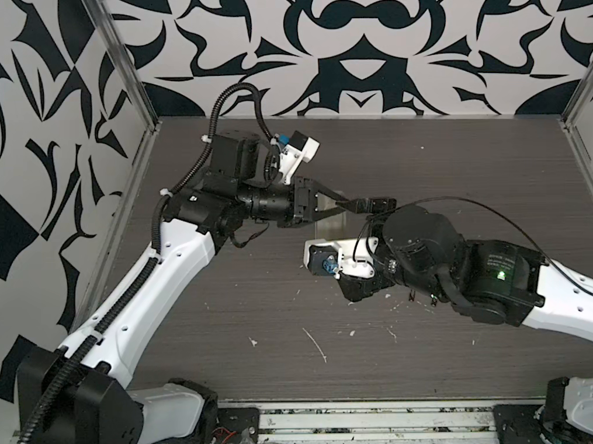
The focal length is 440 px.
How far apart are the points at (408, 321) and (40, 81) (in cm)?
84.2
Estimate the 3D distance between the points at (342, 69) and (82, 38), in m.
0.607
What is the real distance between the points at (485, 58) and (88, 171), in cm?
99.3
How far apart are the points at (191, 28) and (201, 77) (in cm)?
14.4
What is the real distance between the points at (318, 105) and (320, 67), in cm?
11.5
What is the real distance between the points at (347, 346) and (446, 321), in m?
0.200
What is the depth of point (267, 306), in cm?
90.1
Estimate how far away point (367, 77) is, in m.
1.179
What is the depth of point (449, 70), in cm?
116.4
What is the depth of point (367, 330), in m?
0.868
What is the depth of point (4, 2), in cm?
74.3
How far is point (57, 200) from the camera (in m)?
0.882
